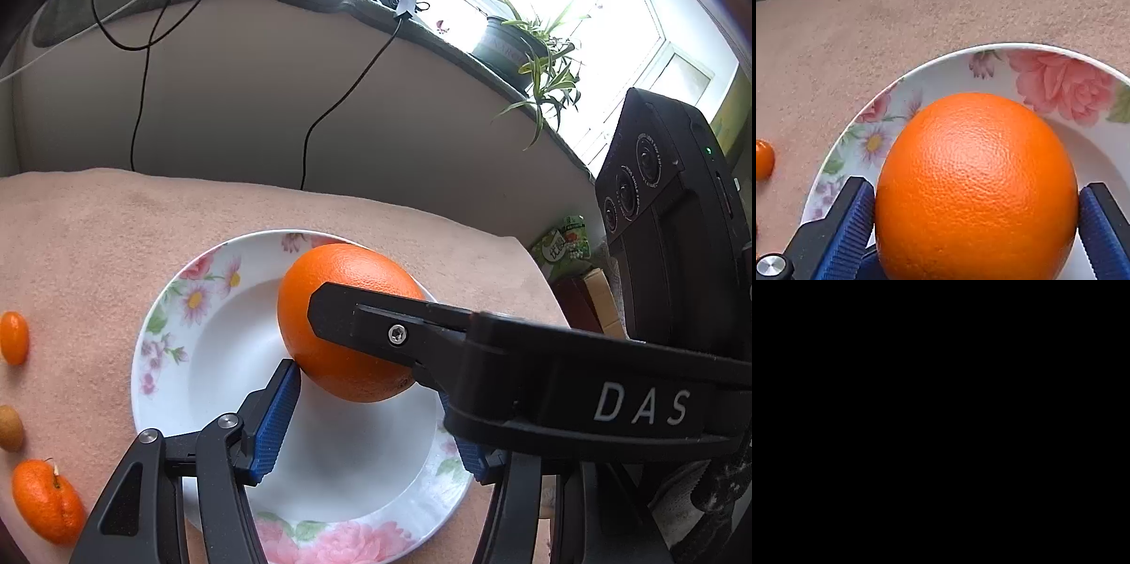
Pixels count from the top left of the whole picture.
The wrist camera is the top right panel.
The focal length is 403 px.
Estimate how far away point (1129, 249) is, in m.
0.082
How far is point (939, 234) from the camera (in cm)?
9.8
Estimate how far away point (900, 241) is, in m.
0.103
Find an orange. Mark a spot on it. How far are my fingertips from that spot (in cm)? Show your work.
Where the fingertips would meet: at (975, 196), depth ≈ 12.9 cm
Orange: at (977, 202), depth ≈ 9.9 cm
Forward = object depth - fingertip depth = 9.9 - 12.9 = -3.0 cm
Right of the fingertips ≈ 0.0 cm
Down from the fingertips ≈ -0.7 cm
Total distance = sqrt(forward^2 + right^2 + down^2) = sqrt((-3.0)^2 + 0.0^2 + (-0.7)^2) = 3.1 cm
